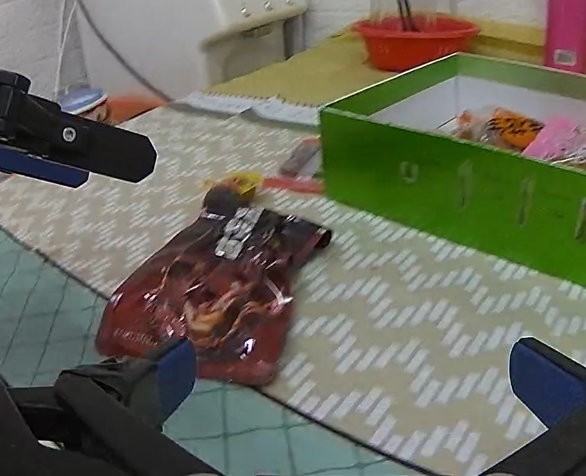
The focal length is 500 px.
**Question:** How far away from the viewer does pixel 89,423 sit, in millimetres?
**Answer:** 73 millimetres.

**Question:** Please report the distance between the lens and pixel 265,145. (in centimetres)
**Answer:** 46.9 centimetres.

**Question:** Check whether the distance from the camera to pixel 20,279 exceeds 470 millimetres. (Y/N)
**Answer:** N.

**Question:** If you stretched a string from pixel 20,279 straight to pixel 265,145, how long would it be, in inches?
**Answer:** 9.9 inches.

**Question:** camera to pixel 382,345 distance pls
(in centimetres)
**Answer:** 24.0 centimetres.

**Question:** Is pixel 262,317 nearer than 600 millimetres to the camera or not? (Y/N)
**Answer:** Y.

